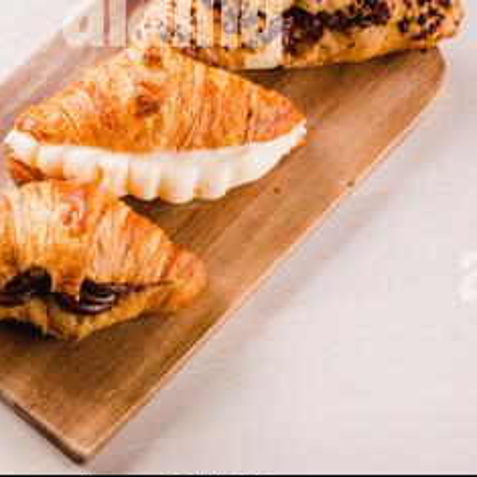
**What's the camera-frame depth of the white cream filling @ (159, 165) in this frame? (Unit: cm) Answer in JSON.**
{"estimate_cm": 74.3}

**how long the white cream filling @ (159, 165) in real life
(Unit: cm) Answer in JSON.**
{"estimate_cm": 11.0}

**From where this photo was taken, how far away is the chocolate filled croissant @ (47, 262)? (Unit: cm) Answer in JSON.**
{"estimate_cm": 70.0}

